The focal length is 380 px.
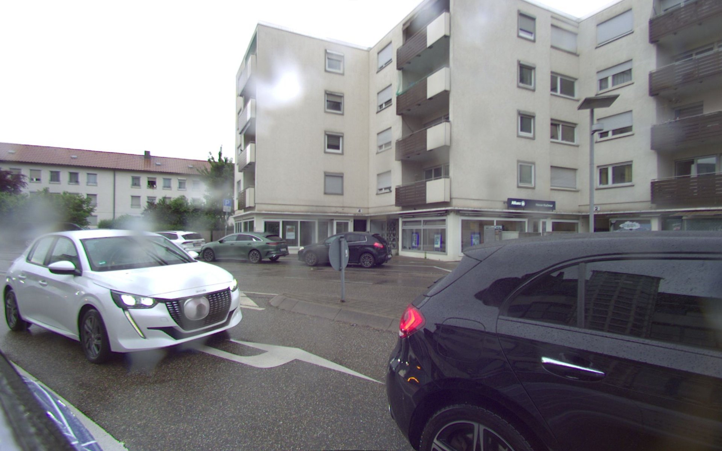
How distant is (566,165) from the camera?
2274cm

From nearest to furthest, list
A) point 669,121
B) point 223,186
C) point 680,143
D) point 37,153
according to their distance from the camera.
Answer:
1. point 680,143
2. point 669,121
3. point 223,186
4. point 37,153

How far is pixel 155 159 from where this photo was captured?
55.6 metres

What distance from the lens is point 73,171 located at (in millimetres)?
47663

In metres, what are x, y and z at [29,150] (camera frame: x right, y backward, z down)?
(-42.12, -48.52, -9.28)

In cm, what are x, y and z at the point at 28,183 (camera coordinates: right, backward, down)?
(-3962, -4548, -477)

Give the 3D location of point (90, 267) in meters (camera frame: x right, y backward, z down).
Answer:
(-3.14, -4.45, 0.50)

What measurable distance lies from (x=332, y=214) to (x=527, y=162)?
41.0 ft

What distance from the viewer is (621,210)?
830 inches

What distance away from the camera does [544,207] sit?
69.4ft

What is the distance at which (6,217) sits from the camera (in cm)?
3060

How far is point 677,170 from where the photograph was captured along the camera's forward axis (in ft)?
66.3

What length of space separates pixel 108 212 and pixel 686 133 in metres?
58.2

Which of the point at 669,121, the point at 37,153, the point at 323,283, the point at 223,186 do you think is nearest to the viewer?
the point at 323,283

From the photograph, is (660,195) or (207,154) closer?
(660,195)

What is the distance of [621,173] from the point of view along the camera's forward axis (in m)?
25.1

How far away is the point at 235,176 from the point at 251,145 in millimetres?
8611

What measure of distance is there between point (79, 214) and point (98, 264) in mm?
36700

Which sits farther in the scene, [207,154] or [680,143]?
[207,154]

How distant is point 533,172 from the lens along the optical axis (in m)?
21.4

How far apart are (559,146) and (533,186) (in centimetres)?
356

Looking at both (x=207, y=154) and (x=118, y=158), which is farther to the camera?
(x=118, y=158)

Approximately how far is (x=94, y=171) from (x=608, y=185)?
55.7 m
